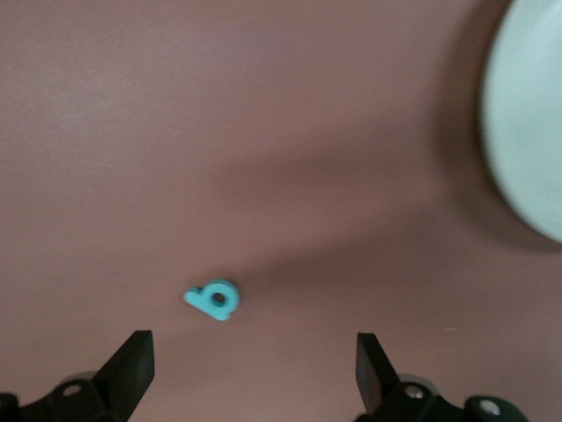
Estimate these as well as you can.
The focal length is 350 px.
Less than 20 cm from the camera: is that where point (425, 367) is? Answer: No.
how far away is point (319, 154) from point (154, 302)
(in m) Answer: 0.148
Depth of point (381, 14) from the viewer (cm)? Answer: 20.3
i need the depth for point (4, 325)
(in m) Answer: 0.234
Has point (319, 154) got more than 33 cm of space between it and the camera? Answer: No.
